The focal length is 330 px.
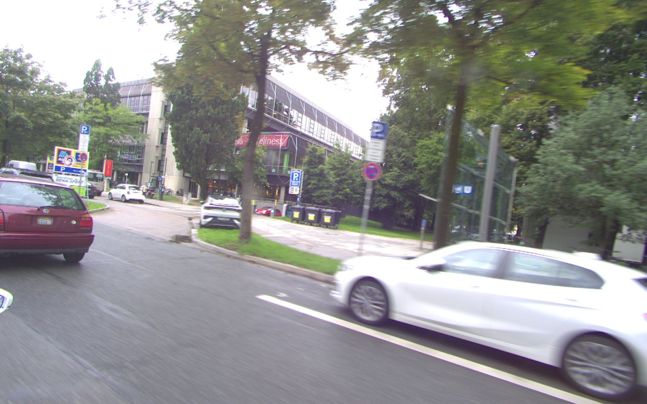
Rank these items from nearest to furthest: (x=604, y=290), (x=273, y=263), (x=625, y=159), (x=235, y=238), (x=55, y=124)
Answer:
(x=604, y=290)
(x=273, y=263)
(x=235, y=238)
(x=625, y=159)
(x=55, y=124)

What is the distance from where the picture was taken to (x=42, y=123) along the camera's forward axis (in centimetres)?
1984

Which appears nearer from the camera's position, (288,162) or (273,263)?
(273,263)

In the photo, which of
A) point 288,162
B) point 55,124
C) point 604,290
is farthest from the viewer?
point 288,162

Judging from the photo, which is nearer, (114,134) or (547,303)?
(547,303)

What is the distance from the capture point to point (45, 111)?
66.5 ft

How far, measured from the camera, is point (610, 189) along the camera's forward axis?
14983 mm

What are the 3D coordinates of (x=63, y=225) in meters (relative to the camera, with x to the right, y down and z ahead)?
(-3.89, 0.20, 4.94)

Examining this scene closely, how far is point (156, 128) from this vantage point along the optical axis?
53672 millimetres

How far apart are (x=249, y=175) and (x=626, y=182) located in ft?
49.8

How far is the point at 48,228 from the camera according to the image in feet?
15.8

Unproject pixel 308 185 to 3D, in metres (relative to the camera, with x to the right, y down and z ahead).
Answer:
(-1.55, -2.31, 30.95)

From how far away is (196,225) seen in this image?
56.3 feet

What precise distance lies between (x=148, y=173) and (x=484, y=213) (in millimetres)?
53790

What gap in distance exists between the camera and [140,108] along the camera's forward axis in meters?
57.2

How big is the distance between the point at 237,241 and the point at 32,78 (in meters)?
19.7

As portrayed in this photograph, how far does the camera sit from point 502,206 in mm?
14818

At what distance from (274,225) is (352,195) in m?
15.0

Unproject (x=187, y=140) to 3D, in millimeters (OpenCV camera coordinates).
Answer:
(-13767, -6801, 33406)

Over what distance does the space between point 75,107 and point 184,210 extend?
9652mm

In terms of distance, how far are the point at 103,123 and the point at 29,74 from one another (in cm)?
3339

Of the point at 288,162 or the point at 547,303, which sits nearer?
the point at 547,303

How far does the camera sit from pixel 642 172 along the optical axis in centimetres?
1257
